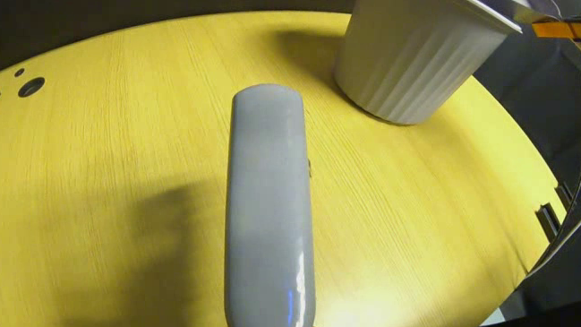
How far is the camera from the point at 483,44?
0.253 metres

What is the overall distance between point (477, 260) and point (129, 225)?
0.432m

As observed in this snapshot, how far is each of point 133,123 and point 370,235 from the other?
12.65 inches

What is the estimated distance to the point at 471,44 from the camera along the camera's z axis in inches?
10.08

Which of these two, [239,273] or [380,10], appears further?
[380,10]

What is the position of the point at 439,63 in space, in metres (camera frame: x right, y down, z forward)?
(0.179, -0.143, 0.296)

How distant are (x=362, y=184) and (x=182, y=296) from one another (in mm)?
244

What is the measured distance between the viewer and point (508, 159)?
468 mm

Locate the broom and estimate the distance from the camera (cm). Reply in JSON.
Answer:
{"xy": [269, 221], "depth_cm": 11.2}

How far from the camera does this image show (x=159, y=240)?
24.8 cm

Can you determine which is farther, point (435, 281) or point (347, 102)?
point (347, 102)

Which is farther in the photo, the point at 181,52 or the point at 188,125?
the point at 181,52

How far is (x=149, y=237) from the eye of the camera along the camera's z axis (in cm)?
24.7

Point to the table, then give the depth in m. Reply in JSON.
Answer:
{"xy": [77, 210], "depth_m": 0.241}

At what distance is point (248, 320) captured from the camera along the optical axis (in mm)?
91

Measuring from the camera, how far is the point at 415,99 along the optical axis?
0.358 meters

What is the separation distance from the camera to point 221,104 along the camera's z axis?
1.191ft

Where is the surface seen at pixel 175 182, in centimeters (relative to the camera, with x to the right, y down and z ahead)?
(-12.2, 2.0, 28.6)

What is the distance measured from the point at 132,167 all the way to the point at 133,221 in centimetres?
7.2
